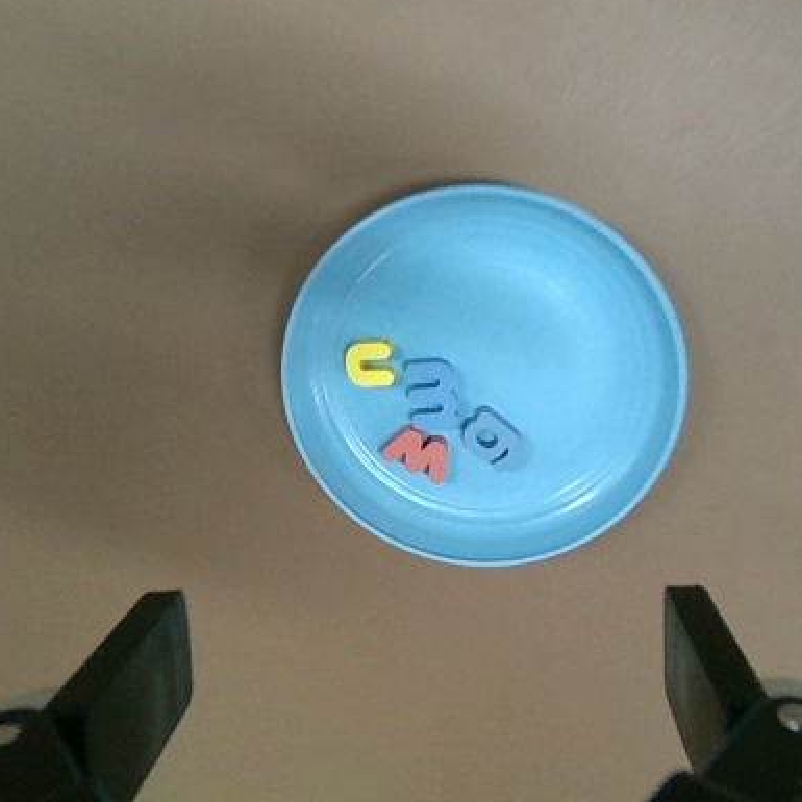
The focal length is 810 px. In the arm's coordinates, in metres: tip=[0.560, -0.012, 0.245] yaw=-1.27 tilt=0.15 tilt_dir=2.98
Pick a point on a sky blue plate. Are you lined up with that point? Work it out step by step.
Sky blue plate: pixel (503, 282)
Going straight down, the gripper lands at: (488, 301)
Offset right in the image ≈ 0.007 m
Offset up in the image ≈ 0.009 m
Image right, in the arm's axes = (cos(yaw), sin(yaw)) = (cos(-1.27), sin(-1.27)) = (0.296, -0.955)
Image up, in the arm's axes = (-sin(yaw), cos(yaw)) = (0.955, 0.296)
Move = offset right × image right + offset up × image up = 0.007 × (0.296, -0.955) + 0.009 × (0.955, 0.296) = (0.011, -0.004) m
Goal = tip + move = (0.560, -0.012) + (0.011, -0.004) = (0.571, -0.016) m
Distance to move = √(0.011² + (-0.004)²) = 0.012 m
Lined up (within 0.02 m)? 0.012 < 0.02, so yes
